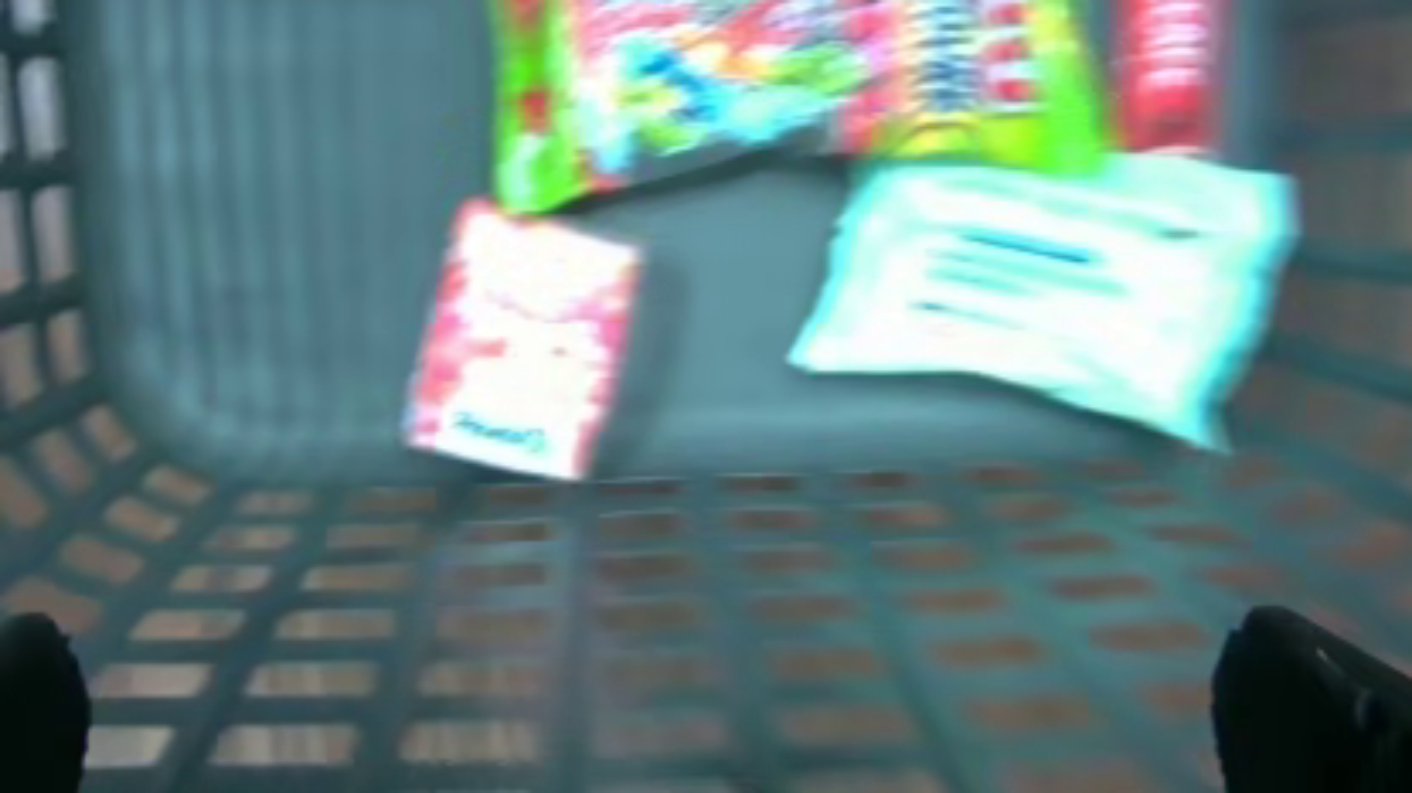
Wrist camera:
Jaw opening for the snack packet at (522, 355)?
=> My estimate is 54 mm.
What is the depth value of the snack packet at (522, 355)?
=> I'd say 311 mm.
